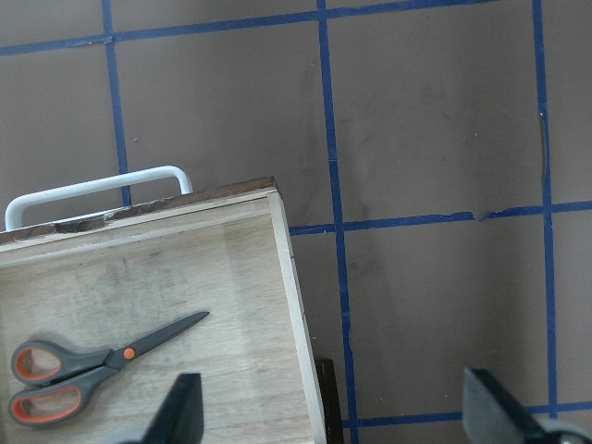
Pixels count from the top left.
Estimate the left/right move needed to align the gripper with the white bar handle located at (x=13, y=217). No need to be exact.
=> Left 0.26 m.
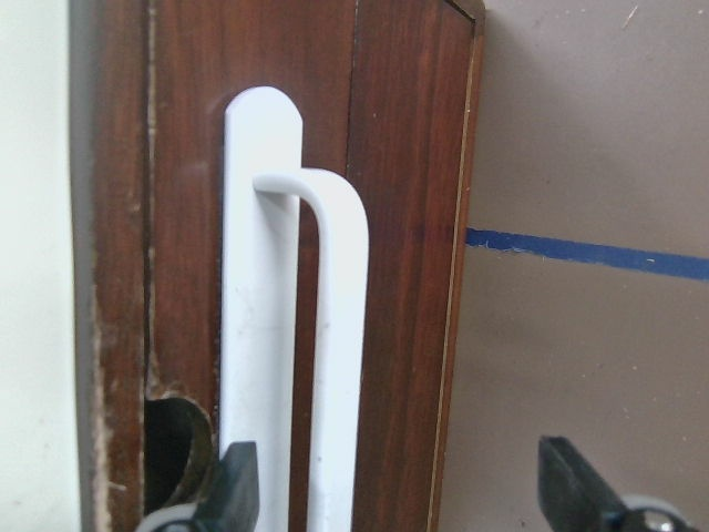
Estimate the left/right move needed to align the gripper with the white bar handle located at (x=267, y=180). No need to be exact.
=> Left 0.04 m.
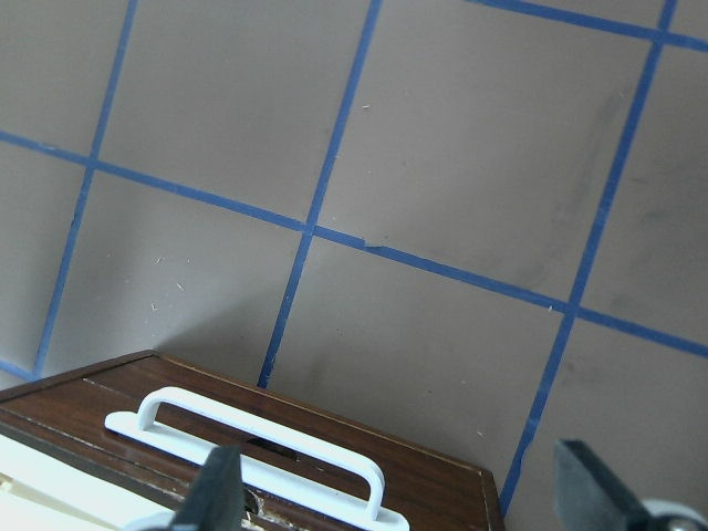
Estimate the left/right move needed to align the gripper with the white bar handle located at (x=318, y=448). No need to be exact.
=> Left 0.04 m.
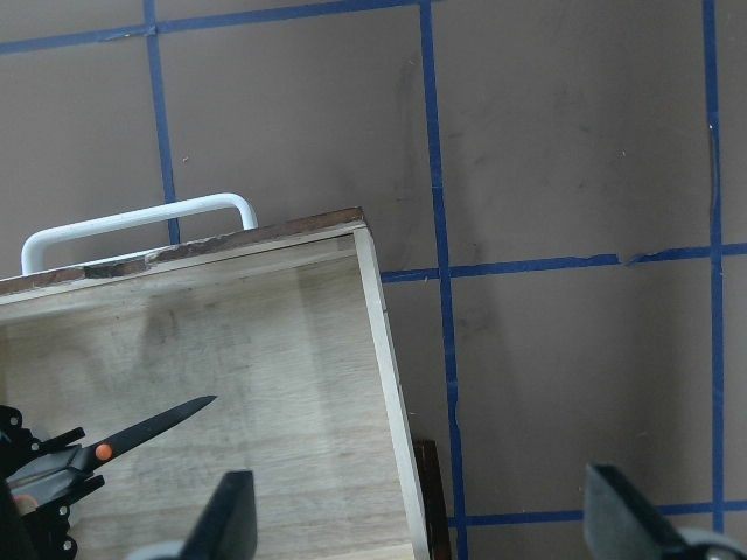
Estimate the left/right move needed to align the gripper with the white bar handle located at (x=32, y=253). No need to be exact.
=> Left 0.25 m.
